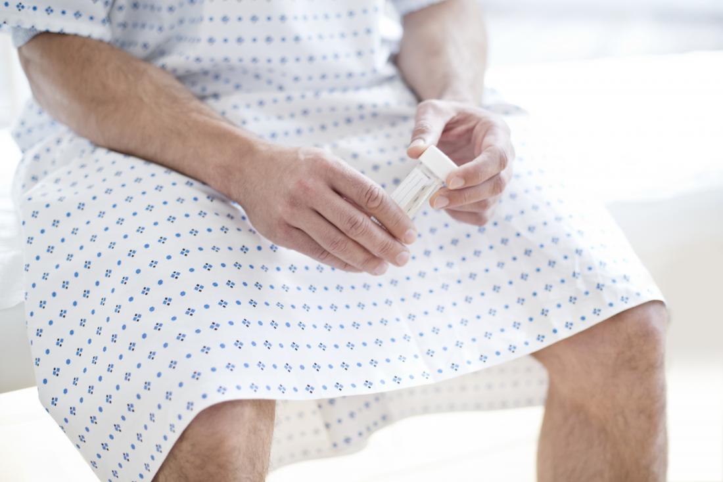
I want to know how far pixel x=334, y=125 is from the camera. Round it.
~46 in
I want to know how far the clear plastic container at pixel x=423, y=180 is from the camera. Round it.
~39 in
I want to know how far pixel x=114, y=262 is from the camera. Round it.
~38 in
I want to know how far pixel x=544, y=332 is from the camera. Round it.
~41 in
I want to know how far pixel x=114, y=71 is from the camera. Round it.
~43 in
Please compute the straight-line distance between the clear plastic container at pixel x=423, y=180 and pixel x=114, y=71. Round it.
~13 in
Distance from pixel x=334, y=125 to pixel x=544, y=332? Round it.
~12 in
